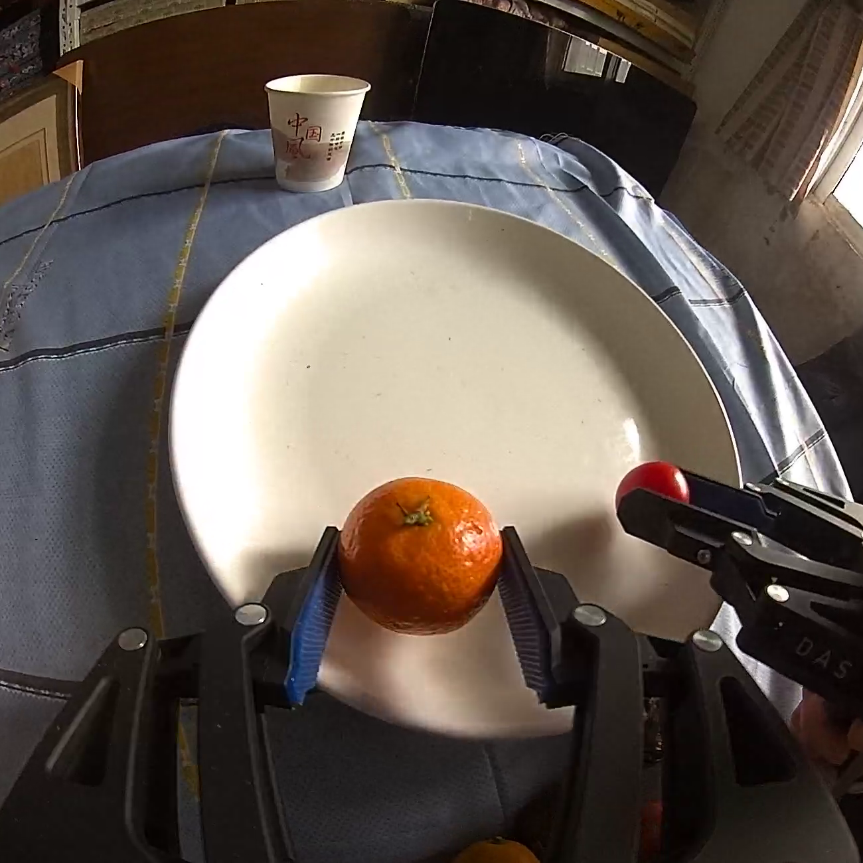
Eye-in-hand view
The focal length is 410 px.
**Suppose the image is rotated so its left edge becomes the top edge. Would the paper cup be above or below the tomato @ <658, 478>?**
above

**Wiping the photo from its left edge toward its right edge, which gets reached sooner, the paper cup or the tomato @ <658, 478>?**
the paper cup

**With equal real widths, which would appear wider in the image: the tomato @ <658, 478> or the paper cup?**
the tomato

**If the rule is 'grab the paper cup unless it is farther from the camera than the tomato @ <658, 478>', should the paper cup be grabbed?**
no

